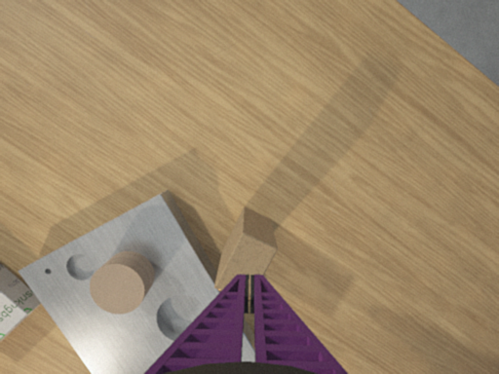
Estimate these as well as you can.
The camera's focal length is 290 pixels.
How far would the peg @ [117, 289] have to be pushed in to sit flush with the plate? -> 0.025m.
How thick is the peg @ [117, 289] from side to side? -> 0.043m.
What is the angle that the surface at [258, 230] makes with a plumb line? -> 0 deg.
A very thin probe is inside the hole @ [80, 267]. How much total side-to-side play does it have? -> 0.024m.
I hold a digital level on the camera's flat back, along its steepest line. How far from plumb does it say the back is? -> 80 deg.
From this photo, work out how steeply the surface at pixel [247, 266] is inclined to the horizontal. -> 0 deg.
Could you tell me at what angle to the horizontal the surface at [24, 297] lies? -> 90 deg.
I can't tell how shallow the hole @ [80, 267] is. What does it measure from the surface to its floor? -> 0.004m.
